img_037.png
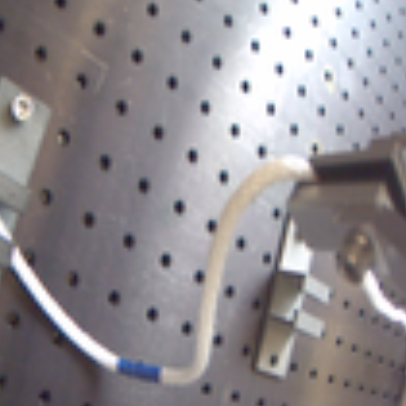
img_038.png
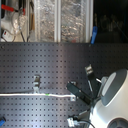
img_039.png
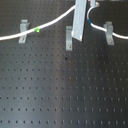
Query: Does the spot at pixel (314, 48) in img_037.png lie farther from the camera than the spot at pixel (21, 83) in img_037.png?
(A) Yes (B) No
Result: (A) Yes
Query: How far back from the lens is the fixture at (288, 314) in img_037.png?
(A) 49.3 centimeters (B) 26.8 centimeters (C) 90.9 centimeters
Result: (B) 26.8 centimeters
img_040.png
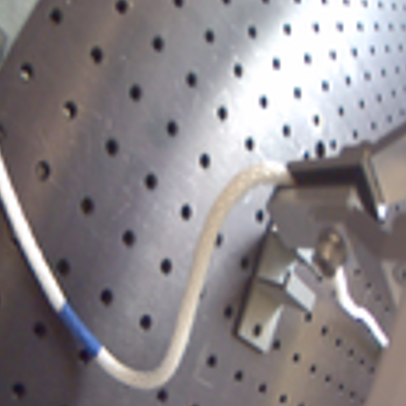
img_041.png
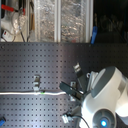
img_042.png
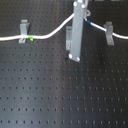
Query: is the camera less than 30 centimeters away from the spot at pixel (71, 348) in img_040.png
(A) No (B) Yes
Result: (B) Yes
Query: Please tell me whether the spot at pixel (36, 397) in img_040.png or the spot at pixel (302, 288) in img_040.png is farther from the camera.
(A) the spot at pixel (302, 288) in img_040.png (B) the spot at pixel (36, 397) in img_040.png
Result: (A) the spot at pixel (302, 288) in img_040.png
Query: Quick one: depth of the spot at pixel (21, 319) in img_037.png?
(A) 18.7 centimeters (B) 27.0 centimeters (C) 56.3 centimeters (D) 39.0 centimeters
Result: (A) 18.7 centimeters
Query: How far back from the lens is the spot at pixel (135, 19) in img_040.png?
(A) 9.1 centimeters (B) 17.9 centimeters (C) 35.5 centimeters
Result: (B) 17.9 centimeters
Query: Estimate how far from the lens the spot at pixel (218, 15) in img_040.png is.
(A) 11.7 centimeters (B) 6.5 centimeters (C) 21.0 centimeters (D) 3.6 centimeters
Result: (C) 21.0 centimeters
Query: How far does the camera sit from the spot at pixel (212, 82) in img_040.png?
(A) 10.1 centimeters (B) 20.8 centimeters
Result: (B) 20.8 centimeters
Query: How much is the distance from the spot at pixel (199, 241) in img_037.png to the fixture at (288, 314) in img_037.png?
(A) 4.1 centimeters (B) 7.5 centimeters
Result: (B) 7.5 centimeters
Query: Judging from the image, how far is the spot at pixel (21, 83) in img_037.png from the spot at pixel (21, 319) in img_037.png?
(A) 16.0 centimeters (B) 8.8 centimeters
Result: (B) 8.8 centimeters
